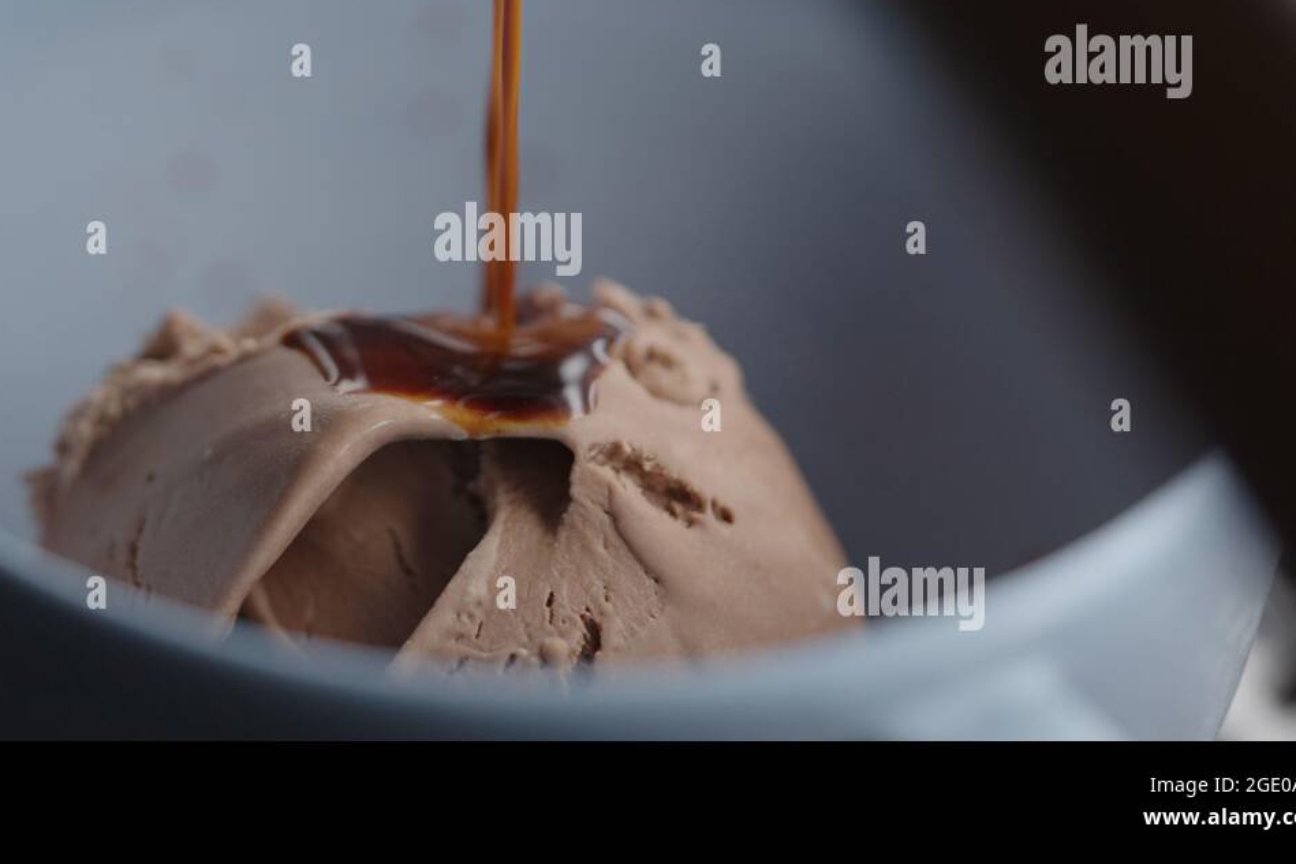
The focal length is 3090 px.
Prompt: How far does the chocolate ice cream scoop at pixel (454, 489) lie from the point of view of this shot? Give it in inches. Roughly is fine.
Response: Approximately 8 in

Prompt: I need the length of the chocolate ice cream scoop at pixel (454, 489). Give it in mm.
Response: Approximately 50 mm

